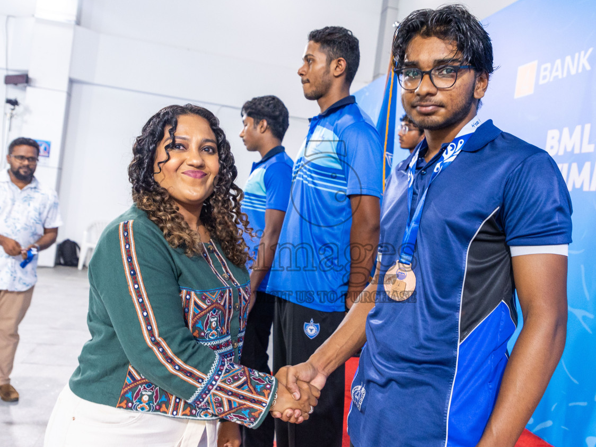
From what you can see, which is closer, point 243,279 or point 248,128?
point 243,279

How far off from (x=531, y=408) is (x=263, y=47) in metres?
9.15

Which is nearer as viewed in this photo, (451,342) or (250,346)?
(451,342)

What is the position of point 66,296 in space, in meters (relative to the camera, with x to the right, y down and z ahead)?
(-2.80, 0.88, 6.61)

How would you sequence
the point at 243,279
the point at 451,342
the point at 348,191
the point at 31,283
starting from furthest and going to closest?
the point at 31,283 → the point at 348,191 → the point at 243,279 → the point at 451,342

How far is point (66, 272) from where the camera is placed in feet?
27.3

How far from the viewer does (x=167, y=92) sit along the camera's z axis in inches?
358

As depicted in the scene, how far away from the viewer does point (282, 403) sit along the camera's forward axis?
1.36m

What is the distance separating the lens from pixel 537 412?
9.86ft

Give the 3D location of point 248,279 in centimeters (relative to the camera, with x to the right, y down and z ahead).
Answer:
(-14, 16, 149)

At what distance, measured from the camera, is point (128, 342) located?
116 cm

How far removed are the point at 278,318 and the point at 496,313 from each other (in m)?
1.38

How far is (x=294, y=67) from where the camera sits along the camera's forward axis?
31.1 ft

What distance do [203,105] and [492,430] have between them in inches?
351

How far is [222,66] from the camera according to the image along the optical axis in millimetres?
9199

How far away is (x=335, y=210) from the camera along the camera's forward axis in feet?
6.91

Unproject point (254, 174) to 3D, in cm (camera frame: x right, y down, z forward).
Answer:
(-24, -27, 292)

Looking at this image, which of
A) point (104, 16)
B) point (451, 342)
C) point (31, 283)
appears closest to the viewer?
point (451, 342)

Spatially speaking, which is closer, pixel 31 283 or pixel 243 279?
pixel 243 279

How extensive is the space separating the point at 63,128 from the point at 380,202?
7.83 m

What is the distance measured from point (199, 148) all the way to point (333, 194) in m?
0.83

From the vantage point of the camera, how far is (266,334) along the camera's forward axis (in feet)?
8.99

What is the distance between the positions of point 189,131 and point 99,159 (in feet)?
27.4
